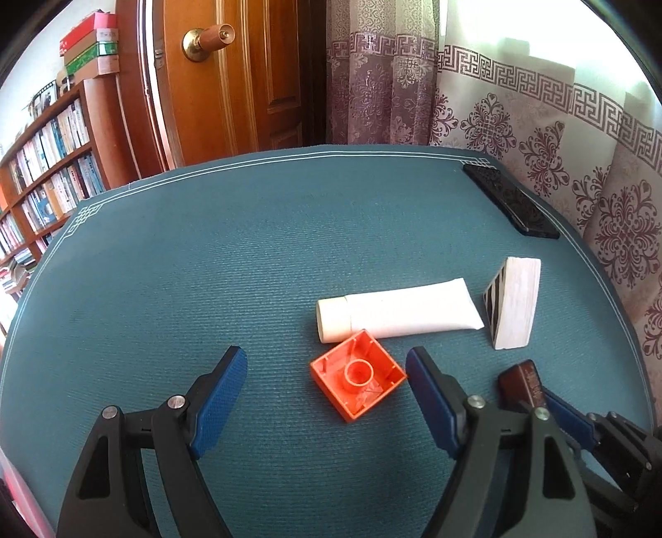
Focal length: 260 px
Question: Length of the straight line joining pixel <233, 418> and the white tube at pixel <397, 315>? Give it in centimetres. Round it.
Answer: 10 centimetres

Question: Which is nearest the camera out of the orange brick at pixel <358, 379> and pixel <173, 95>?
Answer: The orange brick at pixel <358, 379>

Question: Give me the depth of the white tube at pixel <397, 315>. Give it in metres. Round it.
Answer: 0.12 metres

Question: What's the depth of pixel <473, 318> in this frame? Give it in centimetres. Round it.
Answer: 13 centimetres

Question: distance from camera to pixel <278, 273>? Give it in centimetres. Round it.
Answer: 17 centimetres

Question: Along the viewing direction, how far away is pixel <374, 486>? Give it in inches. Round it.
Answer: 3 inches

